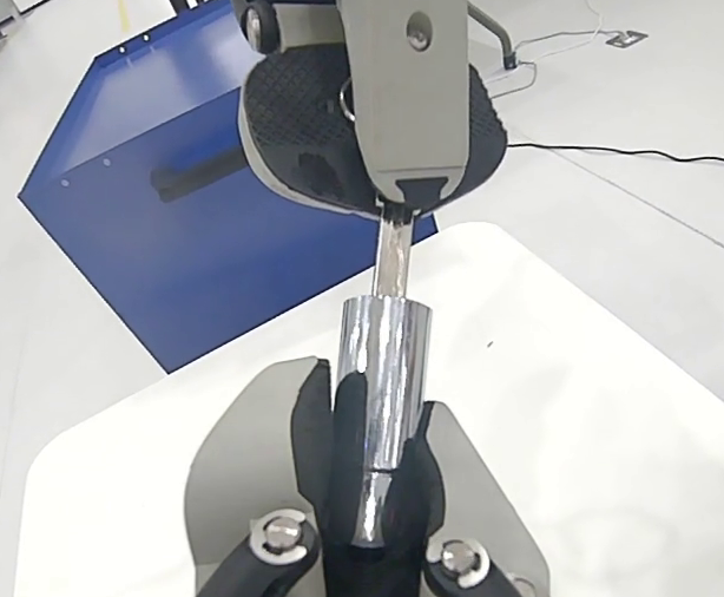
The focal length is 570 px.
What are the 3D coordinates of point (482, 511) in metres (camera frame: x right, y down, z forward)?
(0.021, 0.037, 0.093)

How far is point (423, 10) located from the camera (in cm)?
11.5

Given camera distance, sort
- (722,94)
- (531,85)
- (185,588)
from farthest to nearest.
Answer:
(531,85) → (722,94) → (185,588)

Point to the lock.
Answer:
(386, 373)

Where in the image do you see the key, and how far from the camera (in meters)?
(395, 256), 0.128 meters

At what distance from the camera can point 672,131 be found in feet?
6.025

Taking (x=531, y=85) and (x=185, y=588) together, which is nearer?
(x=185, y=588)

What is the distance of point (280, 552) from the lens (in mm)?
81

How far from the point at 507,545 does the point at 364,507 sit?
28mm

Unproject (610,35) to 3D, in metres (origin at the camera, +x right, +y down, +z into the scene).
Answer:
(1.028, -1.077, 2.521)

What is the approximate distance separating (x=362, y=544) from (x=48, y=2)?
8.176 m

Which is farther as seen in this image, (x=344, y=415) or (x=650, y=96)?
(x=650, y=96)

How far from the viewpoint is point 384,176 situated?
11.8 centimetres

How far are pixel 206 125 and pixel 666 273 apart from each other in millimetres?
1192

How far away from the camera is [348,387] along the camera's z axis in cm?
11.3

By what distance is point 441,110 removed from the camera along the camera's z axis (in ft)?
0.389

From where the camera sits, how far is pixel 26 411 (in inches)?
72.12

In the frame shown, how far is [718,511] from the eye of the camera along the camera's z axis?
33.0 cm

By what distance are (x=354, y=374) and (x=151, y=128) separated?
0.577 meters
